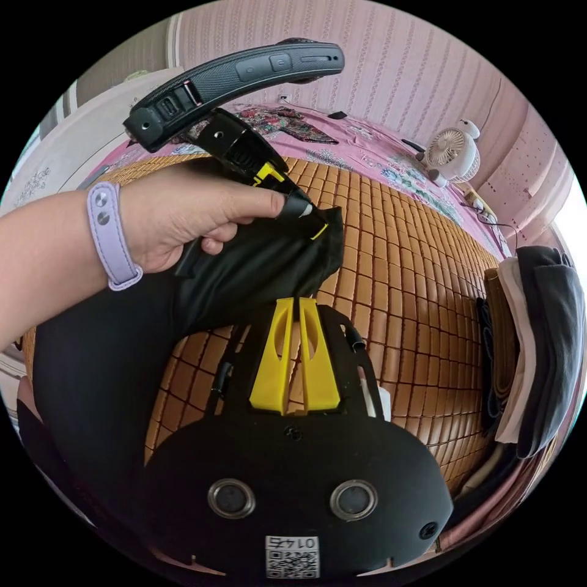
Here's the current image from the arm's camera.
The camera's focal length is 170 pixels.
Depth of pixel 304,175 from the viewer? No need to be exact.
28 cm
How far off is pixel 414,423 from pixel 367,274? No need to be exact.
20 cm
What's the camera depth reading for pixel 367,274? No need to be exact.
21 cm
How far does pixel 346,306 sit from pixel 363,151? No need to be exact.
53 cm
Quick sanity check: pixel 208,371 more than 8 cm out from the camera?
yes
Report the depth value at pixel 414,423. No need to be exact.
14 cm
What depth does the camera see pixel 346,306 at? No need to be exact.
19 cm
